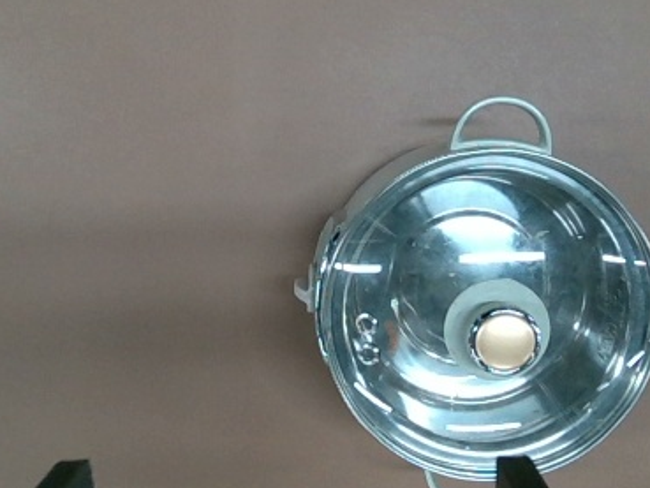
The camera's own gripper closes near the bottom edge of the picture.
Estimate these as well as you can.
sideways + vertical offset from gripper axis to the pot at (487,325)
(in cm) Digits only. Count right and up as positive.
[10.7, -3.8]
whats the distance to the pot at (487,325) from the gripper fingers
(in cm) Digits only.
29.1
